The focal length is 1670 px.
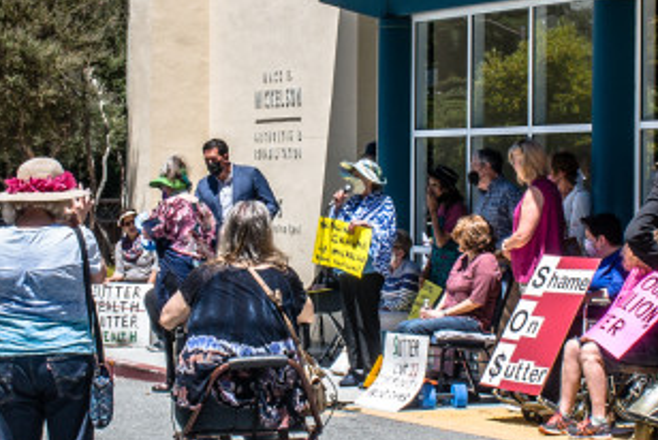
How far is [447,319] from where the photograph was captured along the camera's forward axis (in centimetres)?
1372

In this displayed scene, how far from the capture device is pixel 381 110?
59.5 ft

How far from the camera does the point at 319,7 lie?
20854 millimetres

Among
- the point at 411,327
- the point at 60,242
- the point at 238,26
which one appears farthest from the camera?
the point at 238,26

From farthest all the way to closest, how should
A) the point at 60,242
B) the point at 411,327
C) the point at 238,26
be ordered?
the point at 238,26
the point at 411,327
the point at 60,242

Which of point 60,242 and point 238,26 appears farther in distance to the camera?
point 238,26

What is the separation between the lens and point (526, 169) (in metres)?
13.6

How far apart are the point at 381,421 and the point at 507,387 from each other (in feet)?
3.29

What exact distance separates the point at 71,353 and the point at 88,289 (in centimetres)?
30

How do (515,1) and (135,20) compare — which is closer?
(515,1)

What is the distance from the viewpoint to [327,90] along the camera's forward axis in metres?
20.8

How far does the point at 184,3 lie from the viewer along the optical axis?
77.8 feet

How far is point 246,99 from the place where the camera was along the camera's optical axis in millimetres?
22819

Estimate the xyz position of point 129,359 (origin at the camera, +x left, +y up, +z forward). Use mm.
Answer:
(2115, -1482, 17777)

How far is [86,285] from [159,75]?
54.3 ft

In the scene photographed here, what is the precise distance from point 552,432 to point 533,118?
4.92 metres

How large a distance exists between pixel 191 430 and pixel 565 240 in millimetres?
7081

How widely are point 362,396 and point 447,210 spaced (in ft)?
7.05

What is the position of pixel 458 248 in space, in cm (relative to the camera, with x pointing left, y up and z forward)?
(-114, -25, 1467)

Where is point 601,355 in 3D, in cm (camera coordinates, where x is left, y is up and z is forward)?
(-195, -97, 1185)

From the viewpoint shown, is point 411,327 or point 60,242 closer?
point 60,242

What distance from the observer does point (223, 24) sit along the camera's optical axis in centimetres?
2334

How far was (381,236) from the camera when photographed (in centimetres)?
1461
